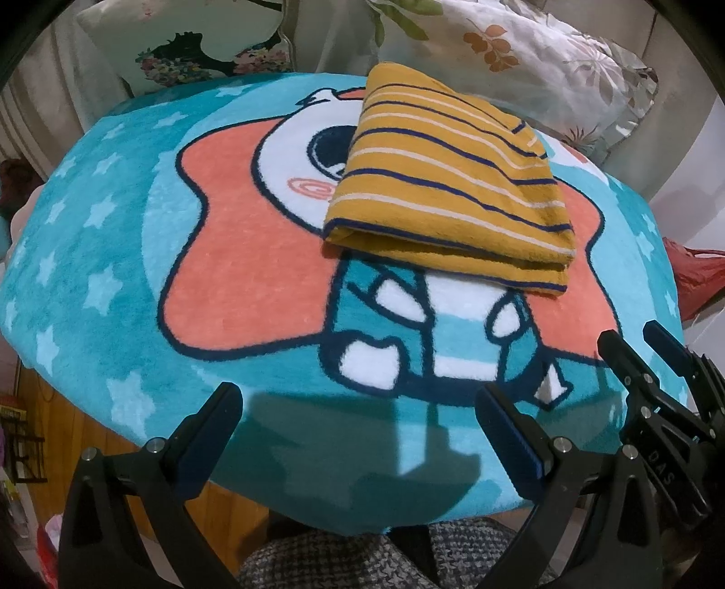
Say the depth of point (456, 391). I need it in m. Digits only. 0.172
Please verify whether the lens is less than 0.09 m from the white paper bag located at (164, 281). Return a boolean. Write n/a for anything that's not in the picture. n/a
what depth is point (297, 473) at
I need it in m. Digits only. 0.145
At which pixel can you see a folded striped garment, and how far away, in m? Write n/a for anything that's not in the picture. (447, 181), 0.178 m
